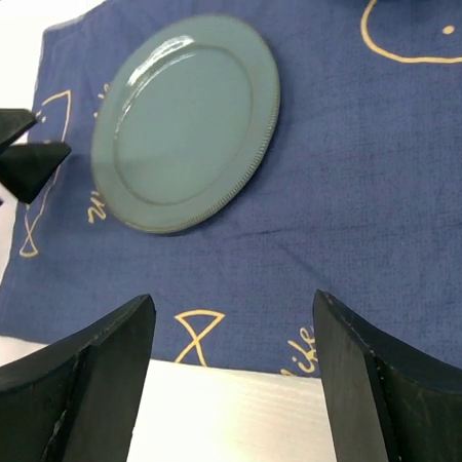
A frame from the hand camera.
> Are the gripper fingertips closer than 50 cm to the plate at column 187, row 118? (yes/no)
Yes
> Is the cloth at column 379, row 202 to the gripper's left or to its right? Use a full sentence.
Aligning the TCP with the cloth at column 379, row 202 requires a shift to the right.
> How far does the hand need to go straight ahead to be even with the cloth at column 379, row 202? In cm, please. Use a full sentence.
Measured along the approach axis, the fingertips are short of the cloth at column 379, row 202 by 13.5 cm.
